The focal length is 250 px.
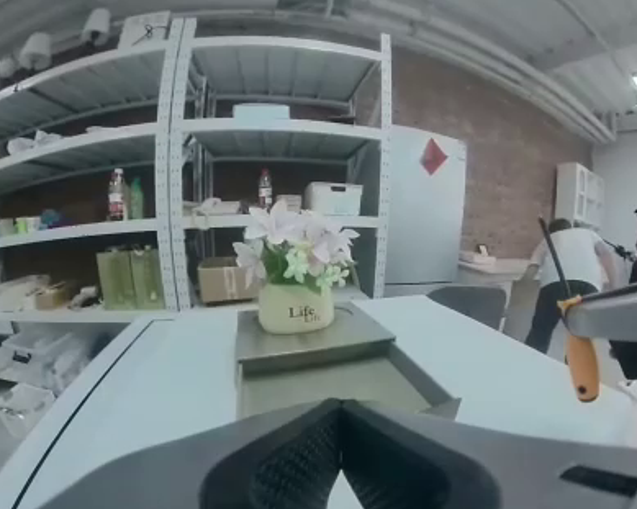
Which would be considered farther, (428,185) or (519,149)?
(519,149)

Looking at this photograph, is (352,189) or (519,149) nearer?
(352,189)

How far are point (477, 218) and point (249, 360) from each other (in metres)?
2.387

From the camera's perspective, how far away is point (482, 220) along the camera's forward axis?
2057 mm

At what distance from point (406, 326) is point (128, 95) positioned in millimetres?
1998

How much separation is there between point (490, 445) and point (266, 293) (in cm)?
34.8

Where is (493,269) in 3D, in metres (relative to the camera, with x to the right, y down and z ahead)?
(1.291, 0.085, 1.584)

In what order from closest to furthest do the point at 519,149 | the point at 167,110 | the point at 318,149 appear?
the point at 167,110, the point at 318,149, the point at 519,149

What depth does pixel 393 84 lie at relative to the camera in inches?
68.82

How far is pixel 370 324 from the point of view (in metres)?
0.400

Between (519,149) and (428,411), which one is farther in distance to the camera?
(519,149)

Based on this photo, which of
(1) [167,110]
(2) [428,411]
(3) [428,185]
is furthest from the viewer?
(3) [428,185]

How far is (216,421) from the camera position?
0.238 meters

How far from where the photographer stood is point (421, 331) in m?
0.477

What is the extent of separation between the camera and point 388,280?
130.8 cm

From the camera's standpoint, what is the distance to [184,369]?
0.341 metres

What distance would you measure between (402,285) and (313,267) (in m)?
1.125

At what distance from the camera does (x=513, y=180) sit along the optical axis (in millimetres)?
2083

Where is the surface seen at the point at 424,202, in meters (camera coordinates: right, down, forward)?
(0.569, -0.291, 1.263)

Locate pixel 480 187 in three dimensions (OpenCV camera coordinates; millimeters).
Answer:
(1476, -650, 2005)

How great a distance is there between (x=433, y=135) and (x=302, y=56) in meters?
0.786

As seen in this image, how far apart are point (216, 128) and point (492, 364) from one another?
1213mm

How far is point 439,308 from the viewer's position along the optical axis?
0.618m
